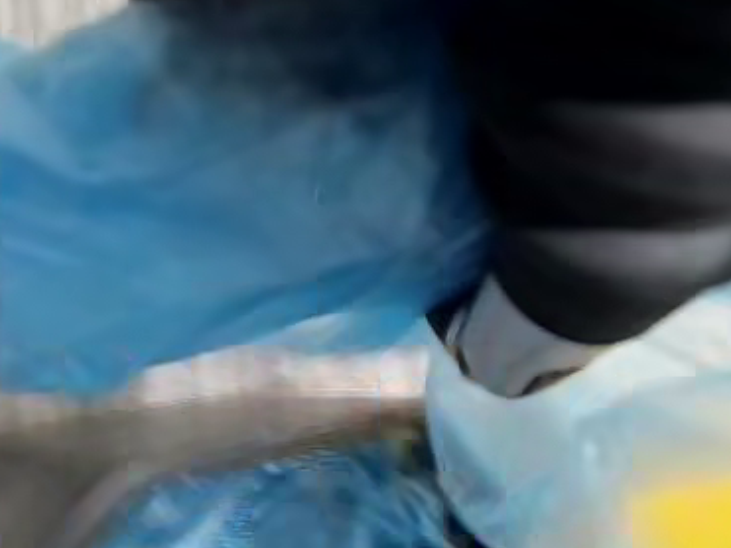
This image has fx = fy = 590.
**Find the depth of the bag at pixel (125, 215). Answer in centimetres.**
9.0 cm

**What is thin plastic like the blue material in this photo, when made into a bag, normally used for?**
It is normally used for holding and carrying things such as shopping or rubbish.

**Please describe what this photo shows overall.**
This is a blurry close-up with a large sheet of blue, plastic-looking material on the left and a dark, banded object coming in from the upper right. Below the dark object is pale, bluish-white material that also looks like plastic. More crinkled blue material shows along the bottom.

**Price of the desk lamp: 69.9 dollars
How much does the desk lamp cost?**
69.9 dollars

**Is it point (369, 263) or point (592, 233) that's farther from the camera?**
Point (369, 263)

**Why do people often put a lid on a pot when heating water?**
A lid keeps the heat in, so the water boils sooner.

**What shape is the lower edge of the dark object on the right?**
Curved and rounded

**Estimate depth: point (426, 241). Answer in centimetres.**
8.0 cm

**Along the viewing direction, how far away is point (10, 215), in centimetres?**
10.0 cm

